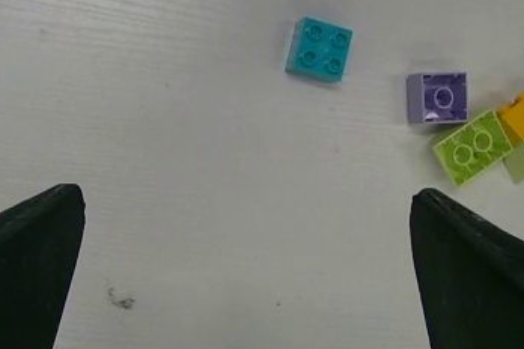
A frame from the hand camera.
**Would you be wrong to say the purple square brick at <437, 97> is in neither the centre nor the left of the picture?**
No

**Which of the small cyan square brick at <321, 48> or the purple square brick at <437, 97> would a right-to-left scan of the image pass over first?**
The purple square brick

